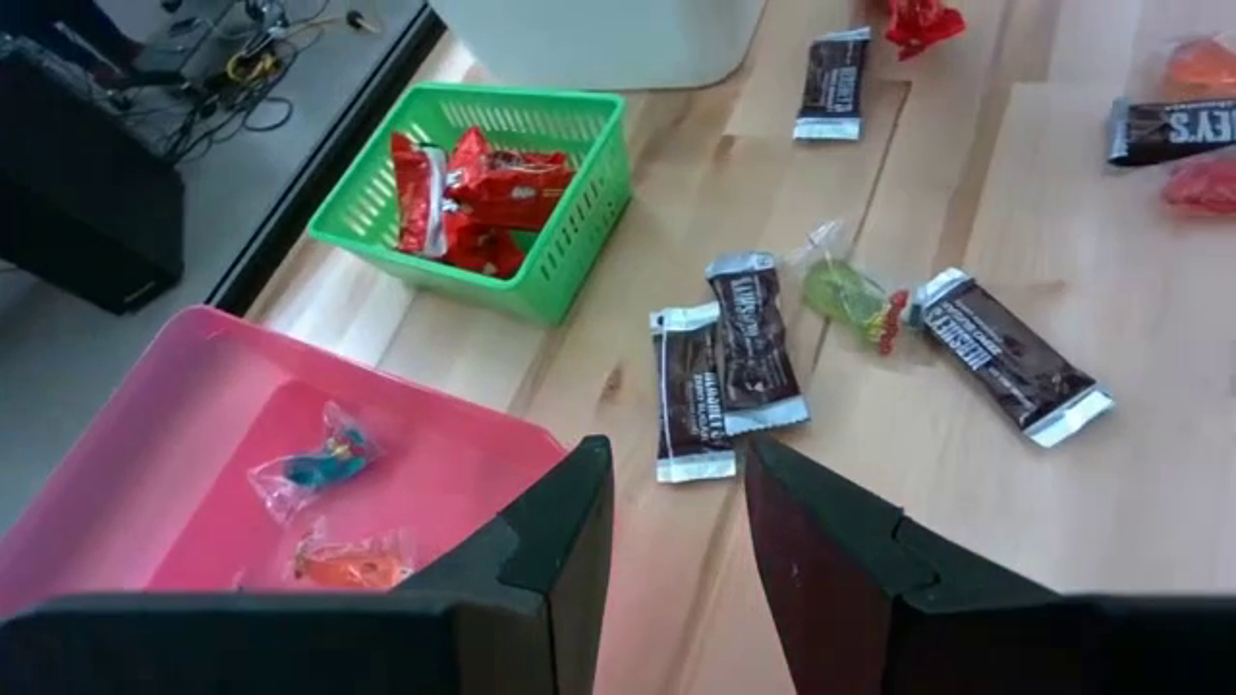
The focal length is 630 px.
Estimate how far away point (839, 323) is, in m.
0.26
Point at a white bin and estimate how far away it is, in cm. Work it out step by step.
Pixel: (586, 45)
Edges: (464, 44), (748, 44)
Span in pixels = 748 − 464 = 284 px
Physical span ≈ 17.4 cm
Depth = focal length × physical span / span in pixels = 630 × 17.4 / 284 = 38.6 cm
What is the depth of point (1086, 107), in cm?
27.2
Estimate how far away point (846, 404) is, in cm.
24.6
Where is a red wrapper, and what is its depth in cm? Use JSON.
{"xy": [505, 184], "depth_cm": 29.8}
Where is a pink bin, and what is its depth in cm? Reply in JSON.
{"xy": [147, 520], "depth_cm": 32.7}
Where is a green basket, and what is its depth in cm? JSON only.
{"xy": [530, 118], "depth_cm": 33.3}
